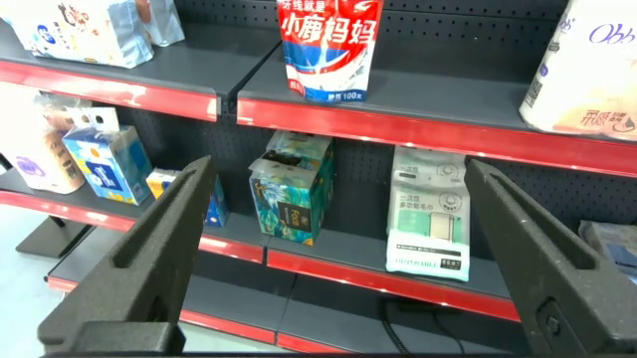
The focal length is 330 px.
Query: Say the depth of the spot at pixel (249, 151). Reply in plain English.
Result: It's roughly 85.6 cm from the lens.
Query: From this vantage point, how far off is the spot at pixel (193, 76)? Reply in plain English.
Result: 51.2 cm or so.
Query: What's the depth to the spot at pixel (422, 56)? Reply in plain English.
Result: 58.3 cm from the camera.
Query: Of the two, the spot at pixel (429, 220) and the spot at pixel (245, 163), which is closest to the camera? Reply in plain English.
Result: Closer: the spot at pixel (429, 220)
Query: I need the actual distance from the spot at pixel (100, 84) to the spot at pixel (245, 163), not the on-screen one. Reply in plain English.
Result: My estimate is 41.0 cm.
